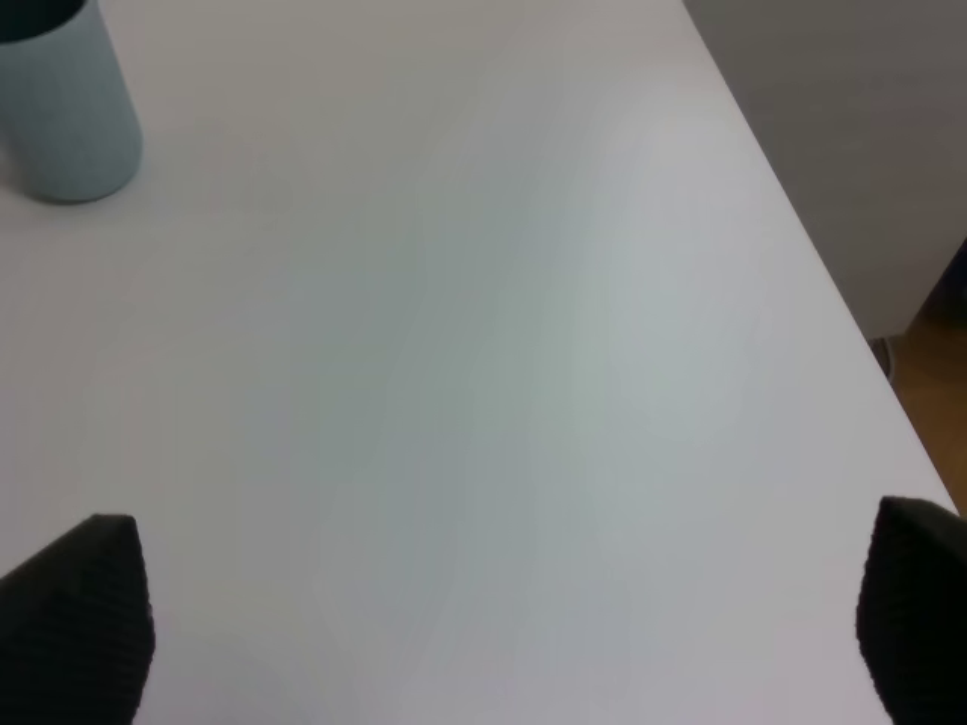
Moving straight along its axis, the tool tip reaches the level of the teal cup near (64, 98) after 0.33 m.
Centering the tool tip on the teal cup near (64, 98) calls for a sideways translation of 0.18 m to the left.
